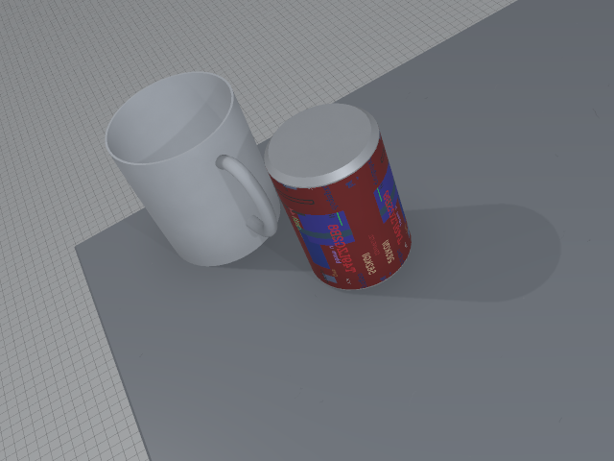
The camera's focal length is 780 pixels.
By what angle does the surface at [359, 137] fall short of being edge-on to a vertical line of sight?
Approximately 90 degrees
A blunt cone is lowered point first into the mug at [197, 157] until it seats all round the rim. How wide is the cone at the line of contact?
Approximately 93 millimeters
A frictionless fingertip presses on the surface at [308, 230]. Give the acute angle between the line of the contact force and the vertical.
Approximately 90 degrees
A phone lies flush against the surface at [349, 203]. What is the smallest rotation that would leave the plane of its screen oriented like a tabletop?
Approximately 90 degrees
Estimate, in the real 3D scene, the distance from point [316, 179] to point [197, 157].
Approximately 97 millimeters
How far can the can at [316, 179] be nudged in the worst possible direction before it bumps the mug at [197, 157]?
Approximately 10 millimeters
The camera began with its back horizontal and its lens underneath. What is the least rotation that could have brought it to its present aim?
Approximately 45 degrees
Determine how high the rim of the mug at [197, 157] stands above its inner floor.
Approximately 107 millimeters
